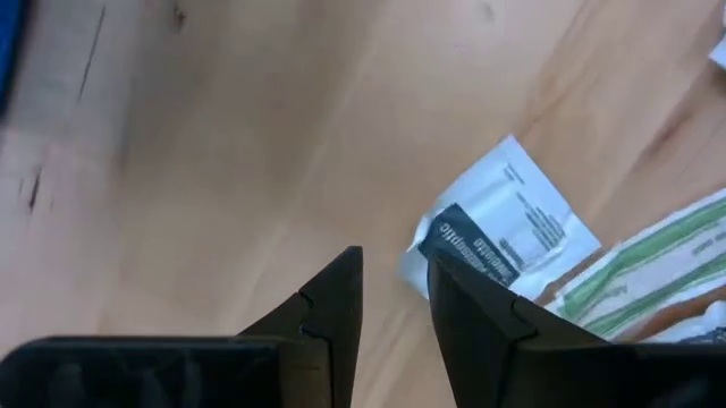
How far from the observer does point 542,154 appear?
0.12 meters

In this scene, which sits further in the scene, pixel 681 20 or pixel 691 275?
pixel 691 275

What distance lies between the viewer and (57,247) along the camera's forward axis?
0.12 metres

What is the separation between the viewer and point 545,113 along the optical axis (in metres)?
0.11

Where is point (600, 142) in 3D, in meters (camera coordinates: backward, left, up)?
(-0.117, -0.075, 0.021)

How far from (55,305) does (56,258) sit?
0.02 meters

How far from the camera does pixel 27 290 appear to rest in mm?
128

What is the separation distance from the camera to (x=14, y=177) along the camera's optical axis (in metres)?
0.12

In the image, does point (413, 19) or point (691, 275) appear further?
point (691, 275)

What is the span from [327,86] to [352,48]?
0.01 meters

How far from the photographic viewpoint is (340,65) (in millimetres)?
109

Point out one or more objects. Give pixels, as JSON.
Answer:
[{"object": "dark band", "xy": [467, 243]}]

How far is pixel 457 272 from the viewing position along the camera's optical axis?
0.09 m

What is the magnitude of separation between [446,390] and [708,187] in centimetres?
11.7

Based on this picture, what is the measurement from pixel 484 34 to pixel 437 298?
0.08 metres

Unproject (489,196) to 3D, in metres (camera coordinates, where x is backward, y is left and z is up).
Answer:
(-0.121, -0.041, 0.004)

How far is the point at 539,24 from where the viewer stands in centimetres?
10.7
